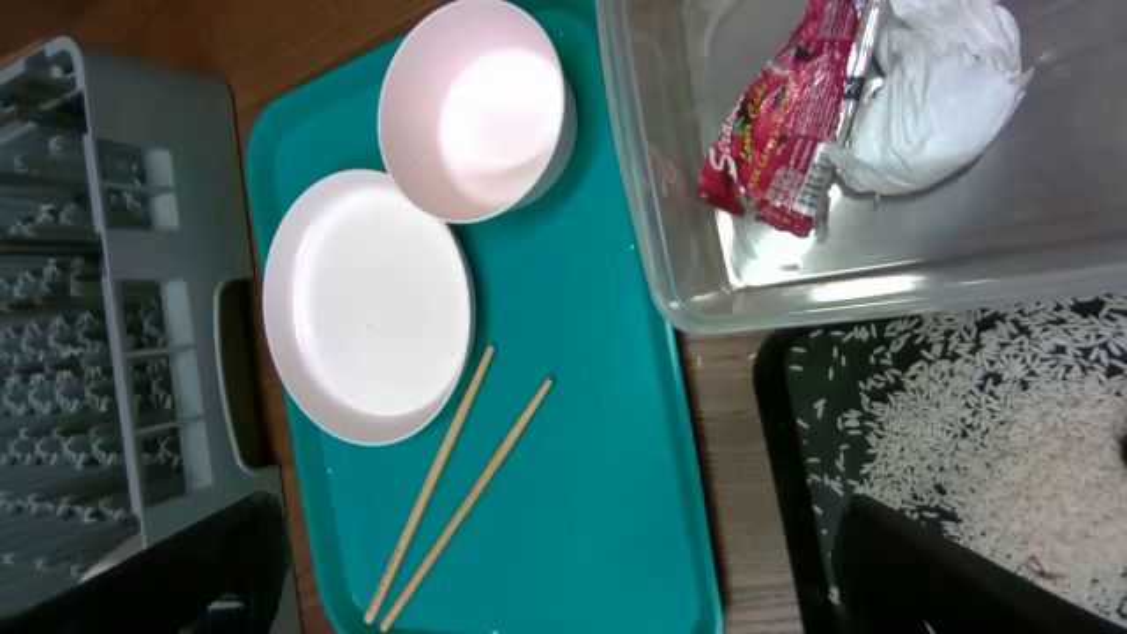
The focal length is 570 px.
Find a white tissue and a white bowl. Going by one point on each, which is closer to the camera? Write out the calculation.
White tissue: at (928, 124), depth ≈ 22.5 cm
White bowl: at (365, 287), depth ≈ 40.5 cm
Depths: 22.5 < 40.5
Closer to the camera: white tissue
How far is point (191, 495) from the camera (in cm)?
40.0
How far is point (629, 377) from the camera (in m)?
0.327
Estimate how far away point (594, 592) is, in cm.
34.3
